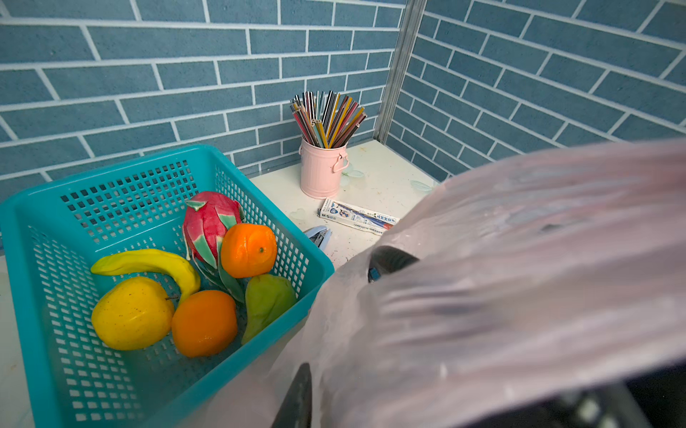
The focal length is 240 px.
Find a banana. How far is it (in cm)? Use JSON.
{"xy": [148, 259], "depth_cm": 34.5}
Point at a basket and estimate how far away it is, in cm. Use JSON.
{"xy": [111, 174], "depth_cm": 35.5}
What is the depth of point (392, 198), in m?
0.57
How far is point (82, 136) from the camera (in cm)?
36.2
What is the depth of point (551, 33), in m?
0.44
